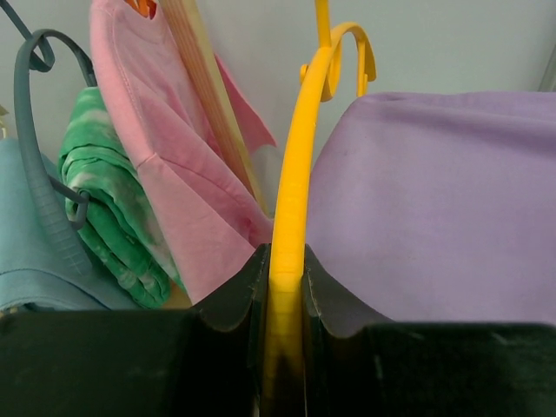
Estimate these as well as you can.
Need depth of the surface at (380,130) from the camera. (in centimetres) 26.2 cm
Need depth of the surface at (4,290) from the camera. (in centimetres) 23.5 cm
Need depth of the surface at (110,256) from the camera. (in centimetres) 33.9 cm
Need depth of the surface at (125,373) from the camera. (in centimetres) 3.1 cm
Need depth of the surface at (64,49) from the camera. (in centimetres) 48.4 cm
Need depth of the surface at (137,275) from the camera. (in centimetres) 37.3 cm
